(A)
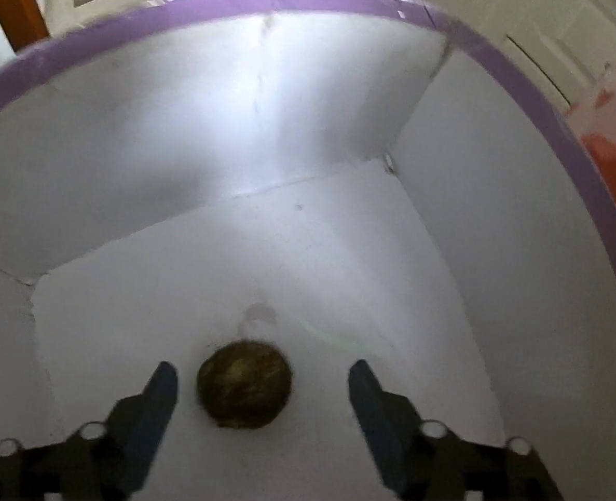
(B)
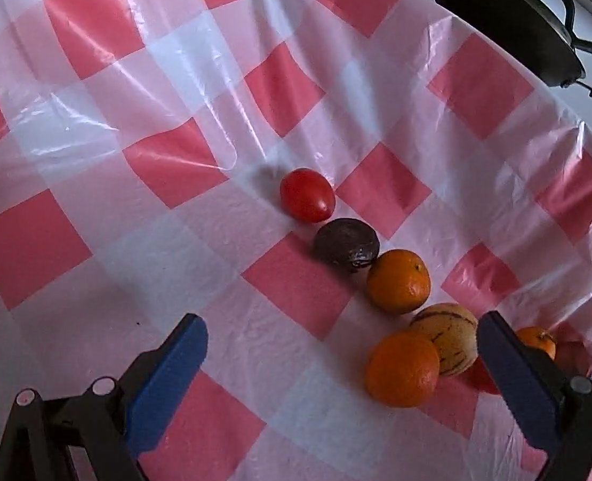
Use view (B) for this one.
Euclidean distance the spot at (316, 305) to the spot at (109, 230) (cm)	12.2
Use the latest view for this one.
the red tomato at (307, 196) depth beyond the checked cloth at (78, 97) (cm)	6.7
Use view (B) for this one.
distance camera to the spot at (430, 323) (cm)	16.7
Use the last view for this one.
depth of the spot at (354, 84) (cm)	22.1
